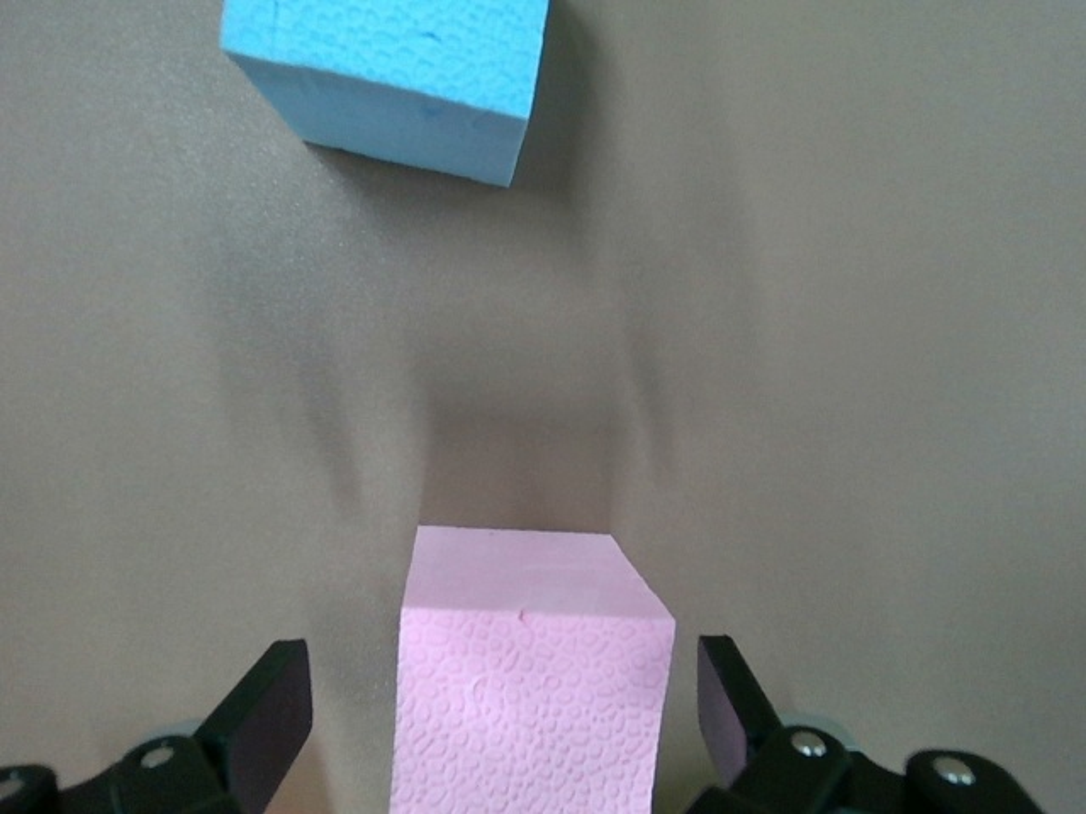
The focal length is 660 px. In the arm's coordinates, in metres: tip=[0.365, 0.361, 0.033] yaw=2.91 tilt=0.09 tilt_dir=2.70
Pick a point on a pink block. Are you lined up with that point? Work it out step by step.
Pink block: pixel (528, 679)
Spot straight below the gripper: (503, 648)
Gap right in the picture ≈ 0.004 m
Gap up in the picture ≈ 0.005 m (measured in the arm's xy plane; from this camera angle, the point appears below the landing spot)
Picture right, in the arm's axes = (cos(yaw), sin(yaw)) = (cos(2.91), sin(2.91)) = (-0.973, 0.230)
Picture up, in the arm's axes = (-sin(yaw), cos(yaw)) = (-0.230, -0.973)
Move = gap right × picture right + gap up × picture up = 0.004 × (-0.973, 0.230) + 0.005 × (-0.230, -0.973) = (-0.005, -0.004) m
Target = tip + move = (0.365, 0.361) + (-0.005, -0.004) = (0.360, 0.357) m
Distance to move = √((-0.005)² + (-0.004)²) = 0.006 m
Lined up (within 0.02 m)? 0.006 < 0.02, so yes
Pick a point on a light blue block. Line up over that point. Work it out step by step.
Light blue block: pixel (389, 77)
Spot straight below the gripper: (503, 648)
Gap right in the picture ≈ -0.021 m
Gap up in the picture ≈ 0.129 m
Picture right, in the arm's axes = (cos(yaw), sin(yaw)) = (cos(2.91), sin(2.91)) = (-0.973, 0.230)
Picture up, in the arm's axes = (-sin(yaw), cos(yaw)) = (-0.230, -0.973)
Move = gap right × picture right + gap up × picture up = -0.021 × (-0.973, 0.230) + 0.129 × (-0.230, -0.973) = (-0.009, -0.130) m
Target = tip + move = (0.365, 0.361) + (-0.009, -0.130) = (0.356, 0.231) m
Distance to move = √((-0.009)² + (-0.130)²) = 0.130 m
Lined up already (within 0.02 m)? 0.130 ≥ 0.02, so no
